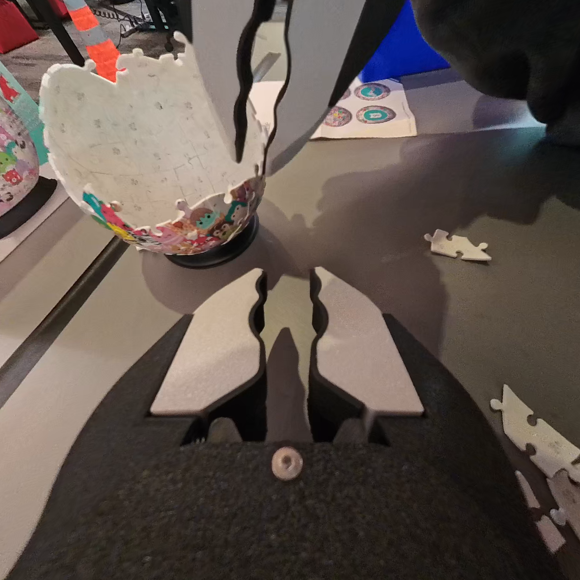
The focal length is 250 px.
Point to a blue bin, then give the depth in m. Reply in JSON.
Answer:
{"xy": [399, 56], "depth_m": 0.316}

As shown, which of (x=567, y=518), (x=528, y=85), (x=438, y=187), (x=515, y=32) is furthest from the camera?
(x=438, y=187)

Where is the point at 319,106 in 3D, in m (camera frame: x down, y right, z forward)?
(-0.088, 0.014, 0.120)

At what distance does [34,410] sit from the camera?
0.166 m

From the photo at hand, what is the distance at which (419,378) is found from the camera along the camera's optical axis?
0.070 metres

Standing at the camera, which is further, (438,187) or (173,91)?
(438,187)

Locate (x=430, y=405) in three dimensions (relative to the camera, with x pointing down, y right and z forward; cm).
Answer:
(2.9, 3.6, 6.3)

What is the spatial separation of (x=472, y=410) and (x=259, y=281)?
0.283 feet

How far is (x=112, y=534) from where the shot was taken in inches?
1.61

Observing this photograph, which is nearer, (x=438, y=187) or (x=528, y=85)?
(x=528, y=85)

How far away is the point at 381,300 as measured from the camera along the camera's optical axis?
182 mm

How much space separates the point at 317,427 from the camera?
146 mm

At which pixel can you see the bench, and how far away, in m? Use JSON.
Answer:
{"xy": [364, 217], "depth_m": 0.223}

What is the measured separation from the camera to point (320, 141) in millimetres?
283

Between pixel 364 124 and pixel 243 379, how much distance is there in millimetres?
327

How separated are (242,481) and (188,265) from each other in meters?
0.186

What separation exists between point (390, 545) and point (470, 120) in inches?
14.99

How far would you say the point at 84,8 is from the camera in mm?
1147

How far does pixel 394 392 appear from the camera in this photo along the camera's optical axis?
6.6 centimetres
